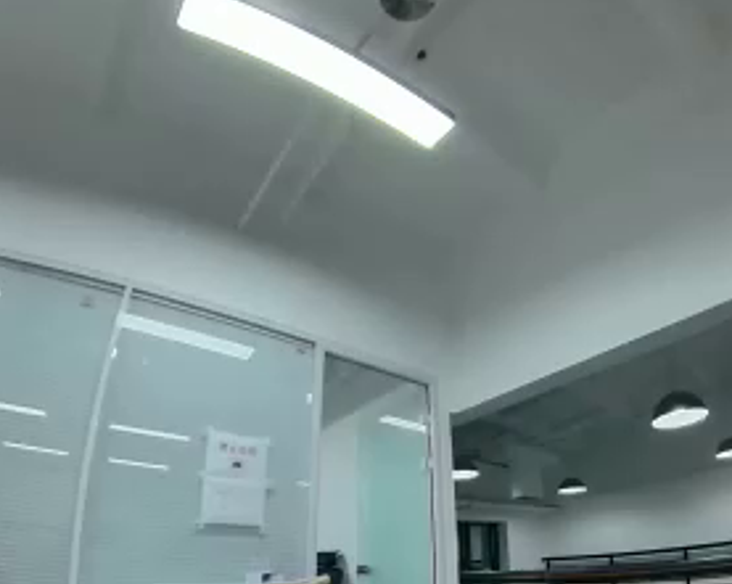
more distant: the surface at (405, 225) or the surface at (408, 91):
The surface at (405, 225)
true distance the surface at (405, 225) to the surface at (717, 358):
413 cm
the surface at (91, 244) ↔ the surface at (241, 215) distance:
93 cm
dist the surface at (408, 91) to the surface at (67, 352):
186 cm
lens-to-surface at (67, 352) distance:
166 cm
deeper of the surface at (717, 358) and the surface at (109, 328):
The surface at (717, 358)
